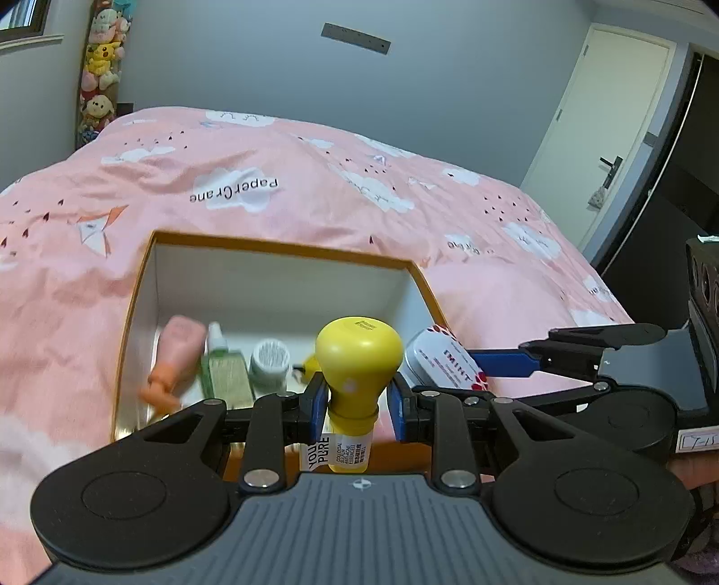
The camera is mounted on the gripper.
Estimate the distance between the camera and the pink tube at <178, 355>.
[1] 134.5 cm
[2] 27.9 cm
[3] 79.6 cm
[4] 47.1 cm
2
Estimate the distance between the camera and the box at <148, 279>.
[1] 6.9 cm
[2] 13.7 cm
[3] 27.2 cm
3
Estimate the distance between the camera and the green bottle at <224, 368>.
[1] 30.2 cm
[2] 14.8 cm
1
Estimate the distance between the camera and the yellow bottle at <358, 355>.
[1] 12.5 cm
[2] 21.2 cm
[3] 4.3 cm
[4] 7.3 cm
1
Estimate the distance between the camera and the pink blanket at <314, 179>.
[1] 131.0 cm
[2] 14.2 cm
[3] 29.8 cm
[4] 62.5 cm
4
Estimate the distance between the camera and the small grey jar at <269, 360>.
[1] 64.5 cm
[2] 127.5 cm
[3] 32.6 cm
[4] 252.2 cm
3
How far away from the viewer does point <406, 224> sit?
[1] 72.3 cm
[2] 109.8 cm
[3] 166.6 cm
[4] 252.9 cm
1
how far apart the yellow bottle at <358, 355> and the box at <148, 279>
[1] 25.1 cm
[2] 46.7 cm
1
